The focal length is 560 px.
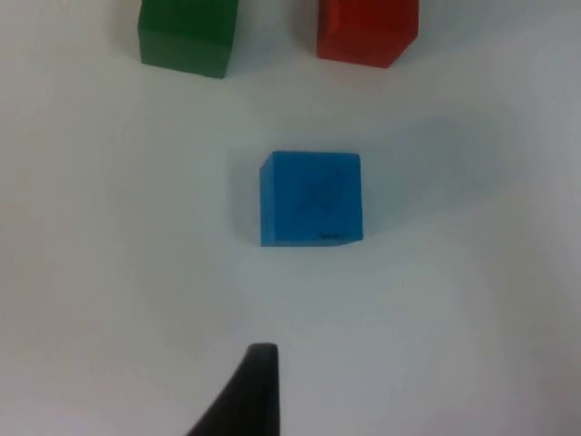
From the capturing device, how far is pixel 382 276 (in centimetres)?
35.6

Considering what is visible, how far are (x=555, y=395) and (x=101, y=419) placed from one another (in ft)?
0.94

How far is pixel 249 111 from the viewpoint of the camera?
35.1 centimetres

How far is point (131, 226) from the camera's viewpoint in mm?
327

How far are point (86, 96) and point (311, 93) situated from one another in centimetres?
13.8

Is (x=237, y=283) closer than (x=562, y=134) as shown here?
Yes

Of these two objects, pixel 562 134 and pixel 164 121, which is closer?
pixel 164 121

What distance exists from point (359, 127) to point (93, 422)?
238 mm

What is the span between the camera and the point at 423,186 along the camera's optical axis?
37.0cm

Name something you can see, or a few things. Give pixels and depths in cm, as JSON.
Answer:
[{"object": "blue cube", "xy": [310, 199], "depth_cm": 30.1}]

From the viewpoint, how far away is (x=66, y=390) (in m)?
0.31

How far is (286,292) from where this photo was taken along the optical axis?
341 millimetres

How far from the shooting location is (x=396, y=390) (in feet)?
1.14

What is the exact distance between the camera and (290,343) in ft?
1.11

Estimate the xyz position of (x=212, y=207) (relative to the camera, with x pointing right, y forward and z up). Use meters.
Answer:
(-0.050, 0.339, 0.013)

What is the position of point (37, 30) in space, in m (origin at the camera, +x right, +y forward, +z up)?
(-0.151, 0.331, 0.116)

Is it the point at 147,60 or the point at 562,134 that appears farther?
the point at 562,134

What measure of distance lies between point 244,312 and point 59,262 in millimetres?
109
